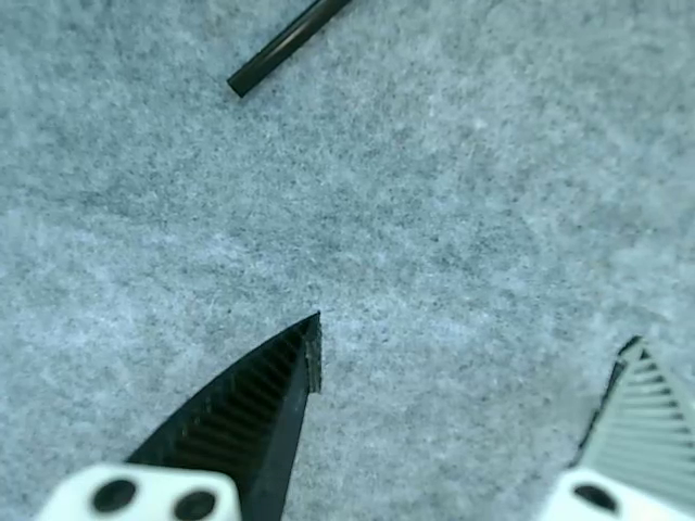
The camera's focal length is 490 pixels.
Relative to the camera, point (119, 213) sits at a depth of 122 mm.
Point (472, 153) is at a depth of 118 mm.
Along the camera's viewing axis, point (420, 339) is 129 mm out.
